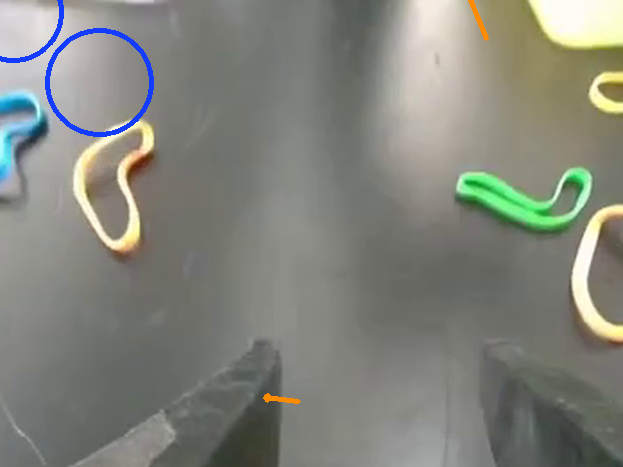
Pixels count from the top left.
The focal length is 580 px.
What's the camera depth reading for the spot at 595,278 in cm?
It's roughly 26.3 centimetres from the lens.
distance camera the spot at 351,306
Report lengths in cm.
Its depth is about 25.5 centimetres.
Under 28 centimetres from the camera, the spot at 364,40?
No
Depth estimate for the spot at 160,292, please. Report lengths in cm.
Somewhere near 25.9 centimetres.
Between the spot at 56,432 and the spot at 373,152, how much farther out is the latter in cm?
Close to 8.0 centimetres.
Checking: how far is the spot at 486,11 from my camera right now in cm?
Close to 37.3 centimetres.
